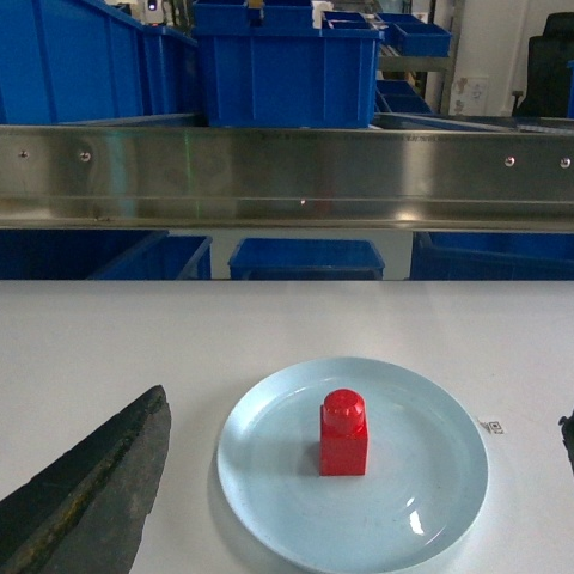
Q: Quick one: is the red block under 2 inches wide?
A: yes
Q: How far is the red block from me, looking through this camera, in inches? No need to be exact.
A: 12 inches
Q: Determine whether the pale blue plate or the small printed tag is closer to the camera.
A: the pale blue plate
